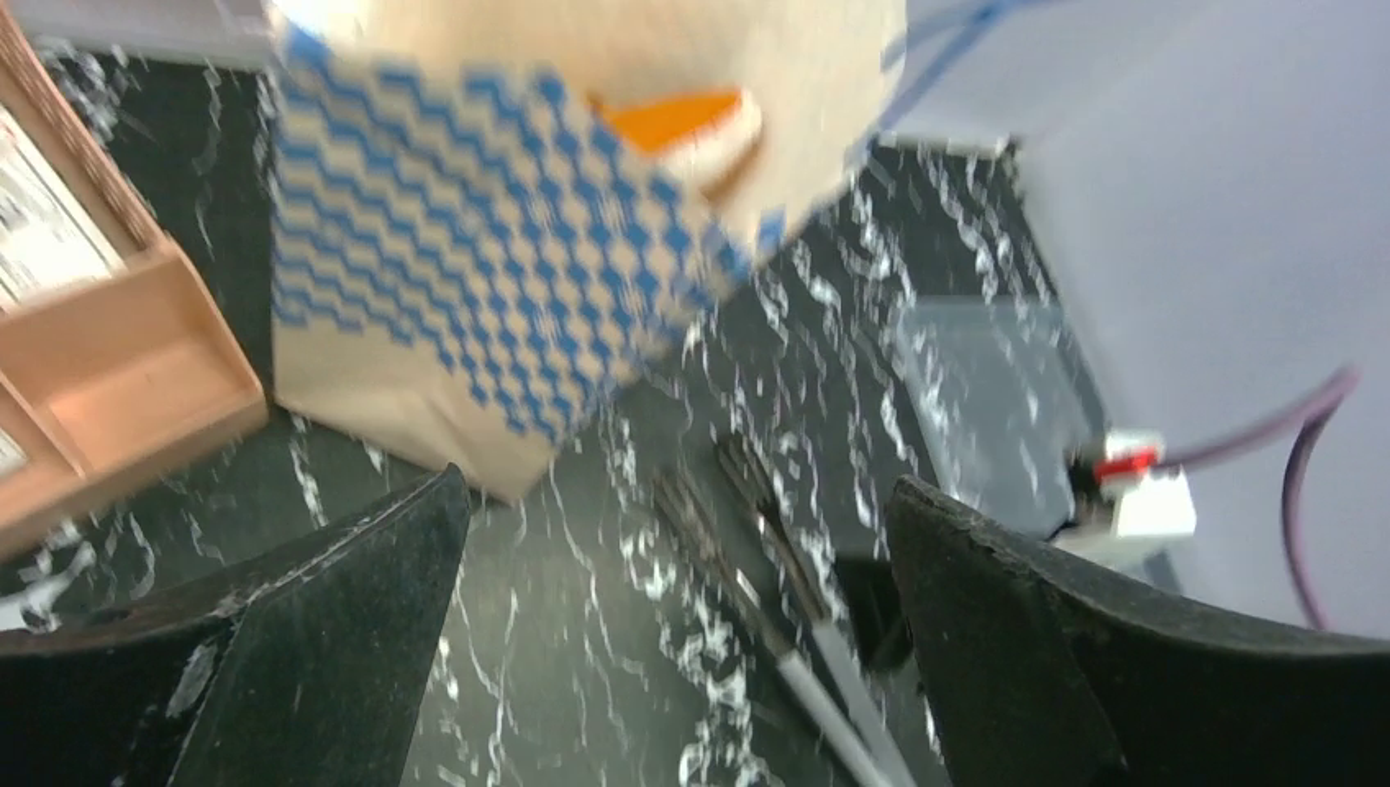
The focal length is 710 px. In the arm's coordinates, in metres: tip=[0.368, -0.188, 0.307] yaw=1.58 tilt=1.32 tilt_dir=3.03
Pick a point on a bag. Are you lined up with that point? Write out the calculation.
Bag: pixel (504, 258)
Spot straight below the gripper: (458, 629)
Offset right in the image ≈ -0.025 m (measured in the arm's xy plane; from this camera angle, the point appears right of the landing spot)
Offset up in the image ≈ 0.122 m
Image right, in the arm's axes = (cos(yaw), sin(yaw)) = (cos(1.58), sin(1.58)) = (-0.009, 1.000)
Image up, in the arm's axes = (-sin(yaw), cos(yaw)) = (-1.000, -0.009)
Move = offset right * image right + offset up * image up = -0.025 * (-0.009, 1.000) + 0.122 * (-1.000, -0.009) = (-0.122, -0.026) m
Goal = tip + move = (0.368, -0.188) + (-0.122, -0.026) = (0.246, -0.214) m
Length of the move = sqrt((-0.122)^2 + (-0.026)^2) = 0.125 m
Lined up (within 0.02 m)? 0.125 >= 0.02, so no
